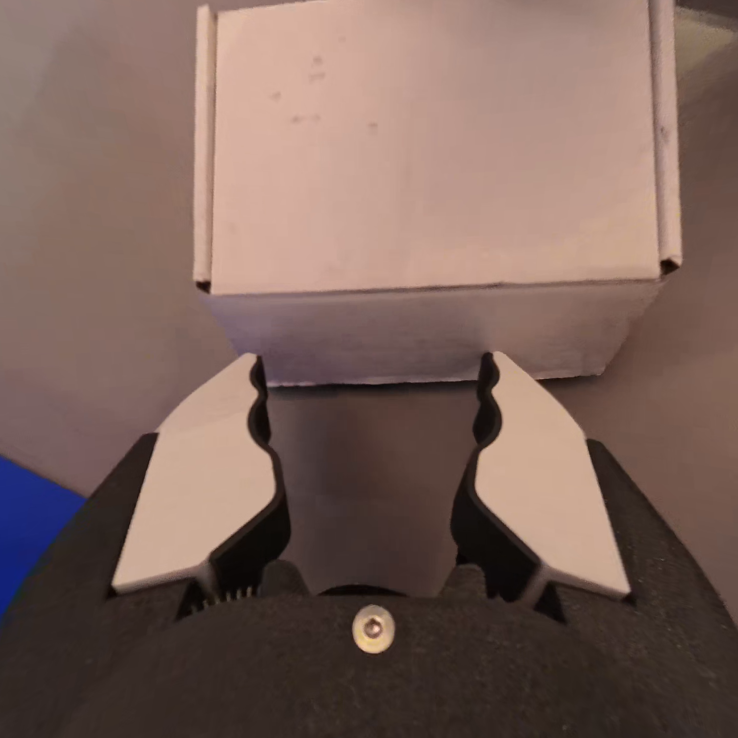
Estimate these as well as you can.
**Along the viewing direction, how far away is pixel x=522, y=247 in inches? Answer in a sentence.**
Along the camera's viewing axis, pixel x=522, y=247 is 4.3in out.

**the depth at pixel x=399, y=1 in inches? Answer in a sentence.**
In this image, the depth of pixel x=399, y=1 is roughly 4.9in.

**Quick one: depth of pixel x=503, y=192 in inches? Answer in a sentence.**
The camera's distance to pixel x=503, y=192 comes out to 4.4in.

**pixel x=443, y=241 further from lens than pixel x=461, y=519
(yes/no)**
yes

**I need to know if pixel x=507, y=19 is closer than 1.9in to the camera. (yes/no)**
no

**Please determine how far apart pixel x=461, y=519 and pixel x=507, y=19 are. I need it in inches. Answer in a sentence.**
The estimated distance from pixel x=507, y=19 to pixel x=461, y=519 is 6.0in.

